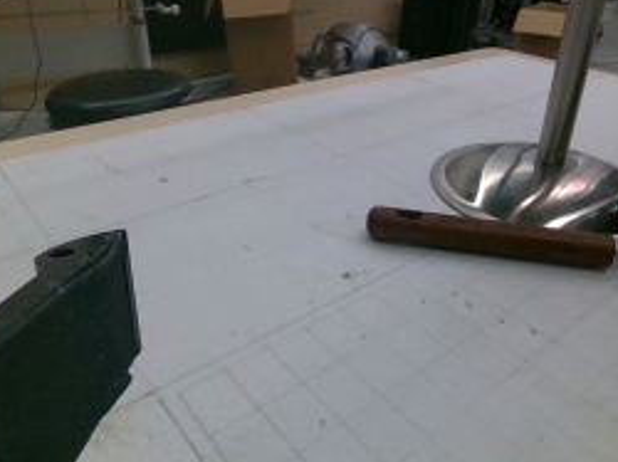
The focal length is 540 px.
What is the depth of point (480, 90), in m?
0.593
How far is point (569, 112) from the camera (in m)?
0.340
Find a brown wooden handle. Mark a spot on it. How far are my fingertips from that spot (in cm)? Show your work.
Where the fingertips would meet: pixel (385, 255), depth ≈ 11.2 cm
Brown wooden handle: pixel (399, 226), depth ≈ 29.4 cm
Forward = object depth − fingertip depth = 29.4 − 11.2 = 18.2 cm
Right of the fingertips ≈ 2.5 cm
Down from the fingertips ≈ -0.5 cm
Distance = √(forward² + right² + down²) = √(18.2² + 2.5² + (-0.5)²) = 18.4 cm
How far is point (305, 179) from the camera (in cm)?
36.8
